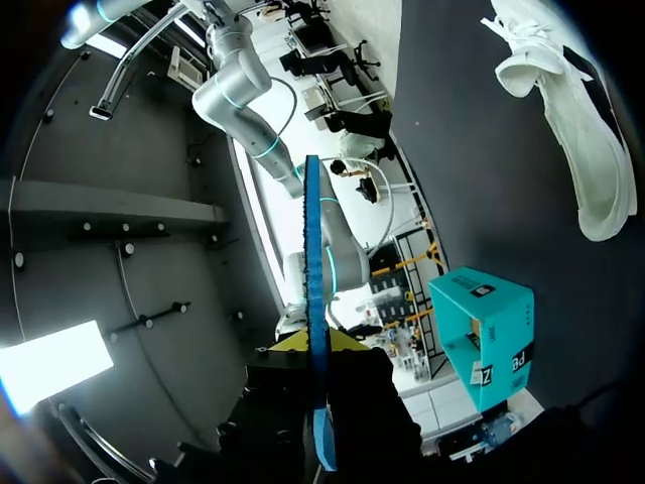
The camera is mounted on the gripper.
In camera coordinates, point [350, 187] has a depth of 121in.
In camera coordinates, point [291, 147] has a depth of 131in.
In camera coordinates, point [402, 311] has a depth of 105in.
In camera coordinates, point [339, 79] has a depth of 100in.
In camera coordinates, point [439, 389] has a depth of 90in.
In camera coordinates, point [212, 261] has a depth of 118in.
